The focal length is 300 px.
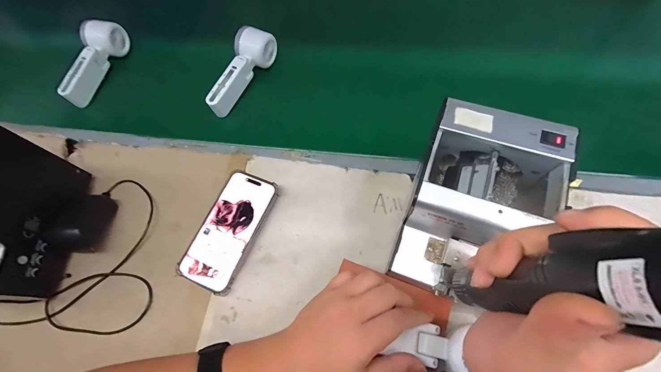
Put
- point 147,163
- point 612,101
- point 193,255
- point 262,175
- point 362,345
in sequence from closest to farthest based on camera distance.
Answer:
point 362,345 → point 193,255 → point 262,175 → point 147,163 → point 612,101

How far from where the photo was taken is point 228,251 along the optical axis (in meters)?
0.40

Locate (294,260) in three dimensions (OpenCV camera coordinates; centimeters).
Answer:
(-4.8, 10.0, 39.8)

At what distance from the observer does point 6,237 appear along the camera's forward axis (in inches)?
13.97

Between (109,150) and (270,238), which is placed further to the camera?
(109,150)

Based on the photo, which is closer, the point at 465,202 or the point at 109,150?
the point at 465,202

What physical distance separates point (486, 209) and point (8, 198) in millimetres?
538

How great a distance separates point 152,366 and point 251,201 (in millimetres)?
213

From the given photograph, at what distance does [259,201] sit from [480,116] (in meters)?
0.29

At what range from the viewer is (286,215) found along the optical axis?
420 millimetres

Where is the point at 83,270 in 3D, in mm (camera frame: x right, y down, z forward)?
(-356, 122, 430)

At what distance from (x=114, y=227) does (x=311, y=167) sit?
31.6 centimetres

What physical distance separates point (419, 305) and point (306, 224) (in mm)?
181

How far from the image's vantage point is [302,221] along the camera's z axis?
41.7 cm

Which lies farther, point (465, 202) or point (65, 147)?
point (65, 147)

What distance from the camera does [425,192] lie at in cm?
26.9

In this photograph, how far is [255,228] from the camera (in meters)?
0.41

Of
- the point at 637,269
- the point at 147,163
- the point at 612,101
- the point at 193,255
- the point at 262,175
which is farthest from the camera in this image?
the point at 612,101

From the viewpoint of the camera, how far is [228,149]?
477 millimetres

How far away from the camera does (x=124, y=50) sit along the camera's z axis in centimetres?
62.9

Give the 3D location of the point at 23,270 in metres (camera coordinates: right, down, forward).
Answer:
(-0.381, 0.104, 0.371)

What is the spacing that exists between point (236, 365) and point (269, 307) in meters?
0.10

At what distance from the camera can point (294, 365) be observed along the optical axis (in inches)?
10.38
